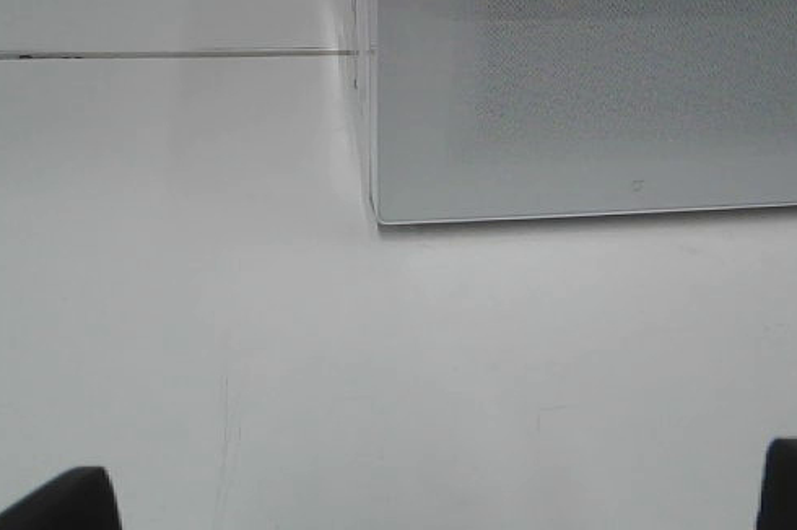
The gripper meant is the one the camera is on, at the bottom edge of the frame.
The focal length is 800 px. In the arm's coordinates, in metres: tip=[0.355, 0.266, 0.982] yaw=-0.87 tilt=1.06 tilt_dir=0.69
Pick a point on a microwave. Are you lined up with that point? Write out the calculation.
Microwave: at (531, 88)
Spot straight below the gripper: below the picture
Error right in the picture ≈ 0.057 m
Error up in the picture ≈ 0.347 m
Picture right, in the arm's axes = (cos(yaw), sin(yaw)) = (cos(-0.87), sin(-0.87)) = (0.645, -0.764)
Picture up, in the arm's axes = (-sin(yaw), cos(yaw)) = (0.764, 0.645)
Move = error right * picture right + error up * picture up = 0.057 * (0.645, -0.764) + 0.347 * (0.764, 0.645) = (0.302, 0.180) m
New position = tip + move = (0.355, 0.266) + (0.302, 0.180) = (0.657, 0.446) m
Length of the move = sqrt(0.302^2 + 0.180^2) = 0.352 m
Lined up (within 0.02 m)? 0.352 >= 0.02, so no
